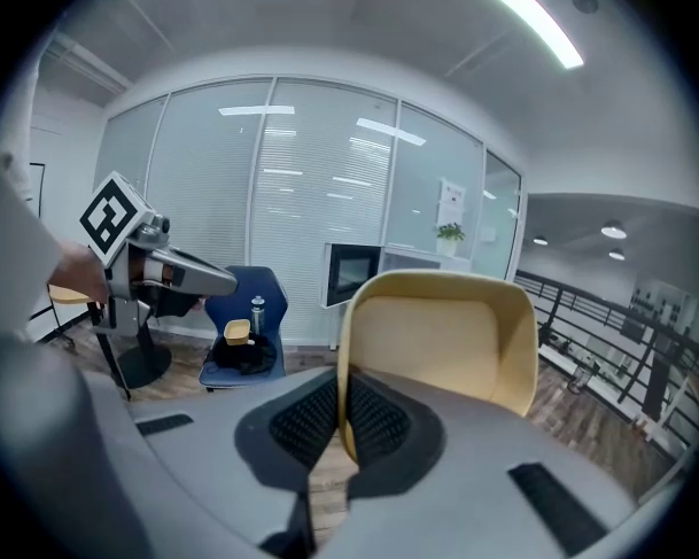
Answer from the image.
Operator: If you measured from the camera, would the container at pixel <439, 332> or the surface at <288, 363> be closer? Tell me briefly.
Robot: That's the container at pixel <439, 332>.
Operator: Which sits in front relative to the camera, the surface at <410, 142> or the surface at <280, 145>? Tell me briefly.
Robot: Closer: the surface at <280, 145>
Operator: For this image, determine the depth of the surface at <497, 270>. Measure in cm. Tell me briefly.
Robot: Its depth is about 195.3 cm.
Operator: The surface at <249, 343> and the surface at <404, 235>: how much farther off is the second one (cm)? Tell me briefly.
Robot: About 74.3 cm further away.
